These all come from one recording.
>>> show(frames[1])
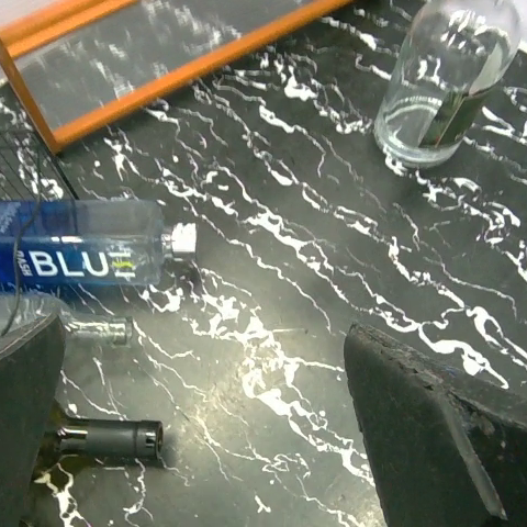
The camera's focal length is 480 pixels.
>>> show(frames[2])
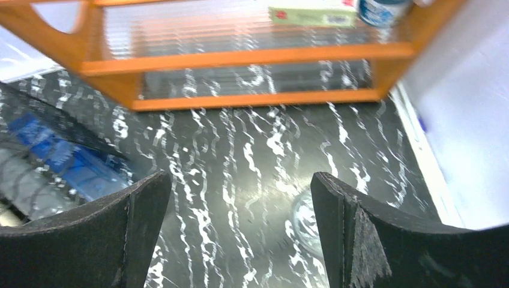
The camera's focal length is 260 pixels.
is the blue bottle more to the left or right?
right
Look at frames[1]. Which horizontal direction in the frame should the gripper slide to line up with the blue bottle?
left
